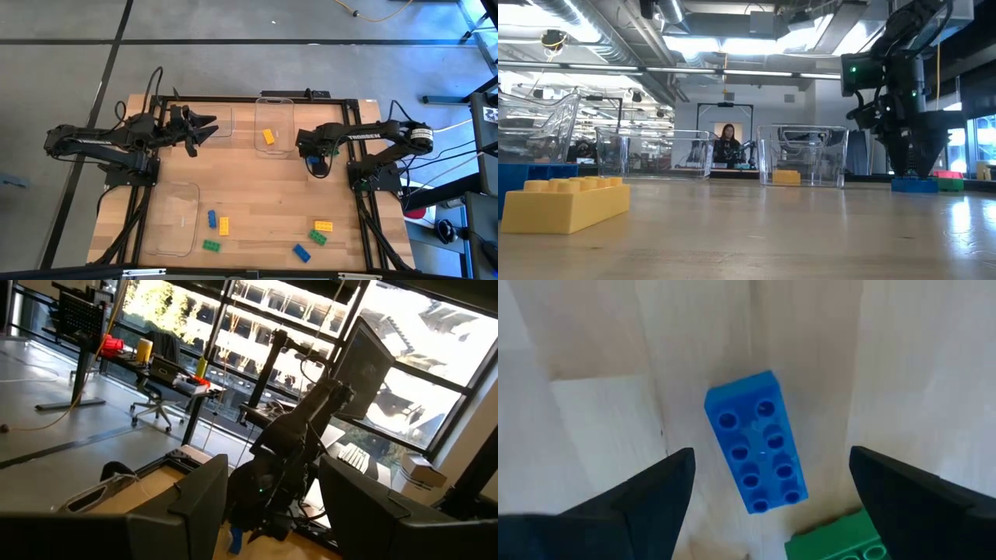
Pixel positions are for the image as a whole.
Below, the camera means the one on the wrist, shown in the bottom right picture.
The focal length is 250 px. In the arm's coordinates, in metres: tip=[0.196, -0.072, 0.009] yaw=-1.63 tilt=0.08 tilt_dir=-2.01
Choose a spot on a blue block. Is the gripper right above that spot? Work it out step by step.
Blue block: pixel (758, 453)
Spot straight below the gripper: (770, 459)
Offset right in the image ~ -0.004 m
Offset up in the image ~ 0.003 m
Image right, in the arm's axes = (cos(yaw), sin(yaw)) = (cos(-1.63), sin(-1.63)) = (-0.059, -0.998)
Image up, in the arm's axes = (-sin(yaw), cos(yaw)) = (0.998, -0.059)
Move = offset right * image right + offset up * image up = -0.004 * (-0.059, -0.998) + 0.003 * (0.998, -0.059) = (0.003, 0.004) m
Target = tip + move = (0.196, -0.072) + (0.003, 0.004) = (0.199, -0.068) m
Distance to move = sqrt(0.003**2 + 0.004**2) = 0.005 m
Lined up (within 0.02 m)? 0.005 < 0.02, so yes
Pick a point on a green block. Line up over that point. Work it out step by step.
Green block: pixel (833, 537)
Spot straight below the gripper: (770, 459)
Offset right in the image ~ 0.045 m
Offset up in the image ~ -0.066 m
Image right, in the arm's axes = (cos(yaw), sin(yaw)) = (cos(-1.63), sin(-1.63)) = (-0.059, -0.998)
Image up, in the arm's axes = (-sin(yaw), cos(yaw)) = (0.998, -0.059)
Move = offset right * image right + offset up * image up = 0.045 * (-0.059, -0.998) + (-0.066) * (0.998, -0.059) = (-0.069, -0.041) m
Target = tip + move = (0.196, -0.072) + (-0.069, -0.041) = (0.127, -0.113) m
Distance to move = sqrt((-0.069)**2 + (-0.041)**2) = 0.080 m
Lined up before the move (within 0.02 m)? 0.080 >= 0.02, so no
